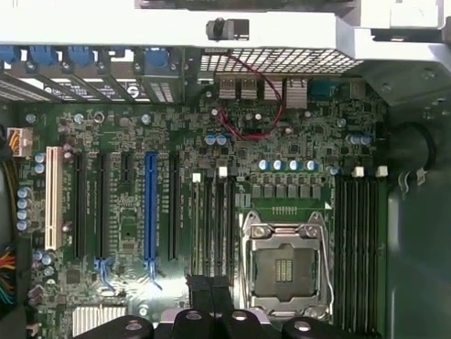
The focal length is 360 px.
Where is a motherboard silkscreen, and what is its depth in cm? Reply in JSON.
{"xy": [160, 189], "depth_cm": 31.6}
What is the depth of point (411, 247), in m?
0.290
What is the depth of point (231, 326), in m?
0.102
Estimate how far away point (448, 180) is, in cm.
24.7
